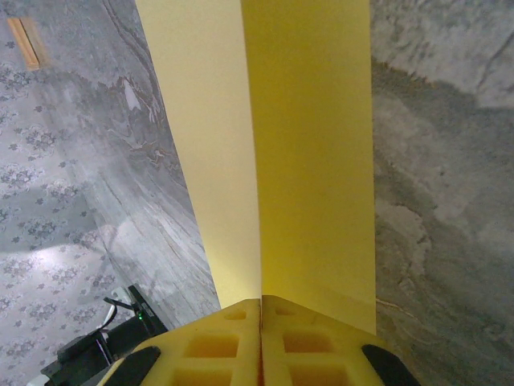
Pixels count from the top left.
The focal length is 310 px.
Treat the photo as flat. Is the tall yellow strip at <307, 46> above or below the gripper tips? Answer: above
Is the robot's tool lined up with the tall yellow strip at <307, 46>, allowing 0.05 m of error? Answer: no
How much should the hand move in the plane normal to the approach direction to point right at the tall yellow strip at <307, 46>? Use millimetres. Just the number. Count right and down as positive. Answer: [10, -72]
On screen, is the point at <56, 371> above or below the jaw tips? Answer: below
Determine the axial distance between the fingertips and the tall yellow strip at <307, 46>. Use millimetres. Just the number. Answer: 8
